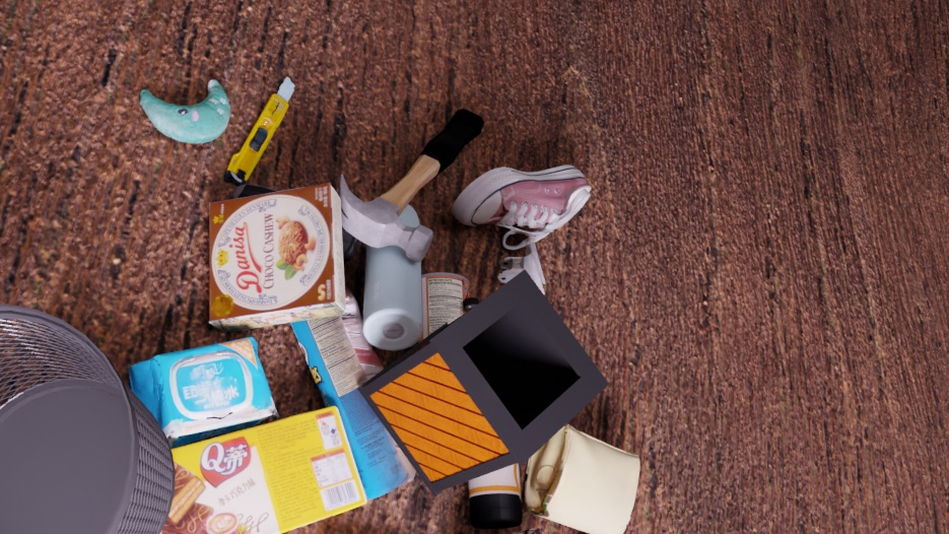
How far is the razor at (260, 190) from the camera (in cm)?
109.0
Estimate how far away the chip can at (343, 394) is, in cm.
102.9
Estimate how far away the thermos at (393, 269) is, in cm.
107.8
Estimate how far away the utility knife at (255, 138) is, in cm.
113.8
